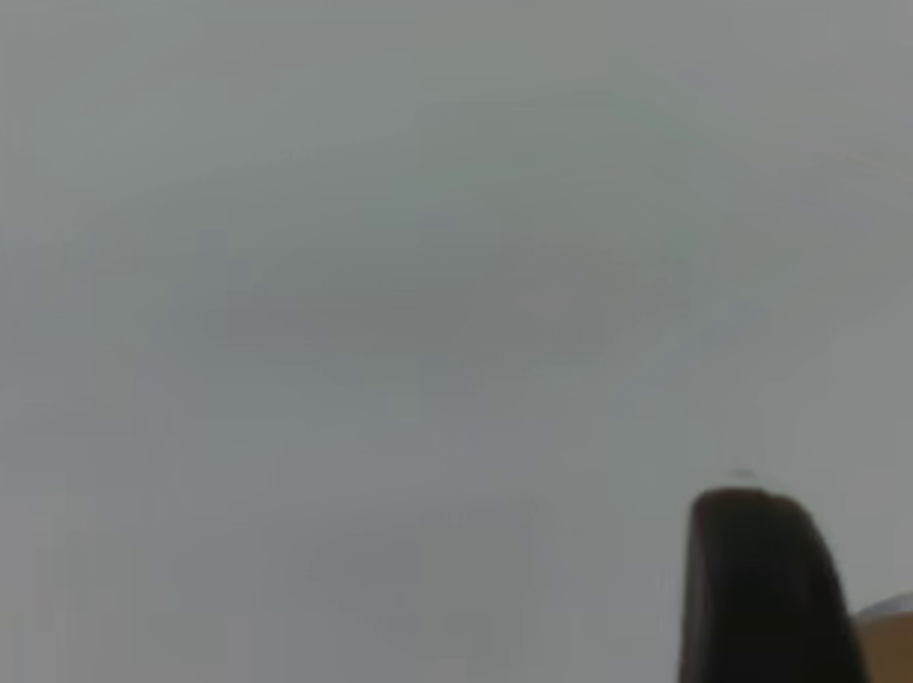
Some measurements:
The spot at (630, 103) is 0.000 m above the table.
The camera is 0.467 m above the table.
